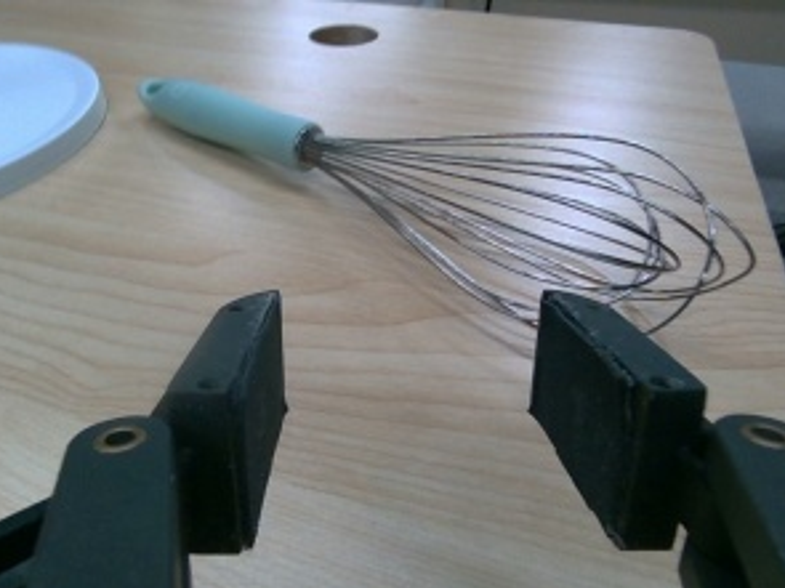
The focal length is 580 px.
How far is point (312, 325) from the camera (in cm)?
18.7
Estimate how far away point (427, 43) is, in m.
0.357
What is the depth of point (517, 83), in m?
0.311
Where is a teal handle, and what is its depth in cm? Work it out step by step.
Position in the image: (195, 107)
Edges: (217, 143), (233, 95)
Span in pixels = sqrt((233 - 217)^2 + (143 - 95)^2) = 51 px
Physical span: about 2.3 cm
Distance from the camera = focal length * physical span / span in pixels = 580 * 2.3 / 51 = 26.2 cm
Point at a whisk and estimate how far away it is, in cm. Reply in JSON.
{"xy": [509, 206], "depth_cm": 23.1}
